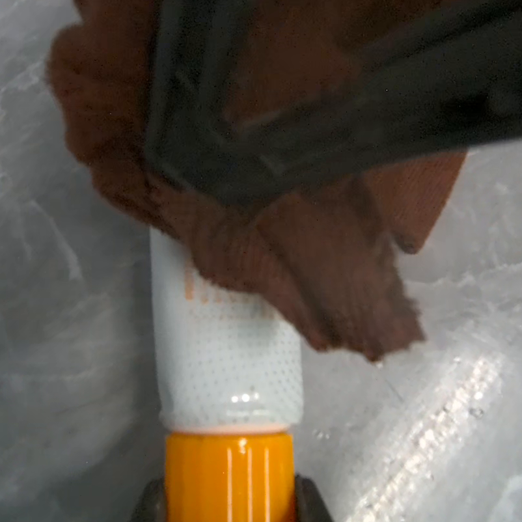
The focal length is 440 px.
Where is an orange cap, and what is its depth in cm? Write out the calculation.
Position in the image: (230, 474)
Opposite edges: (166, 495), (293, 495)
Span in pixels = 293 - 166 = 127 px
True span ~ 2.6 cm
Depth = focal length * true span / span in pixels = 440 * 2.6 / 127 = 9.0 cm
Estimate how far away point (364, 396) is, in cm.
11.9
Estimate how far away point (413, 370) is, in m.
0.121
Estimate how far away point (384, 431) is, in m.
0.117
